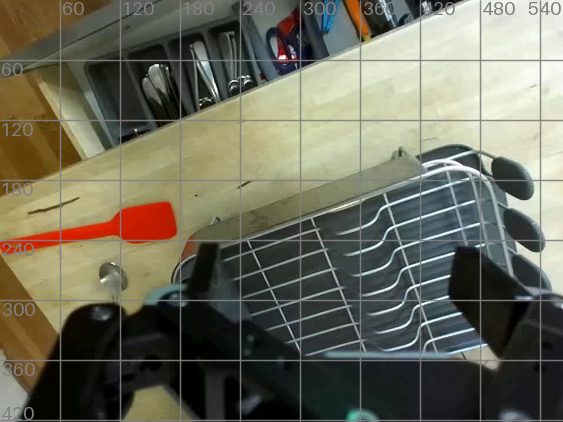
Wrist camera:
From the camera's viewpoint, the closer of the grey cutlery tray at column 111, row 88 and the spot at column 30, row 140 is the grey cutlery tray at column 111, row 88.
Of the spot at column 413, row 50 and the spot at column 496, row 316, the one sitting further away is the spot at column 413, row 50.
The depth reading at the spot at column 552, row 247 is 0.596 m.
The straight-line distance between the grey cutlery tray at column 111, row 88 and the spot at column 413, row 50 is 0.458 m.
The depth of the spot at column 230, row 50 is 0.647 m.
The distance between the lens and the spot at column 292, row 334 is 0.597 m.
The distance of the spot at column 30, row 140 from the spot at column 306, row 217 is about 1.377 m.
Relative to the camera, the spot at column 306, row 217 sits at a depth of 0.451 m.
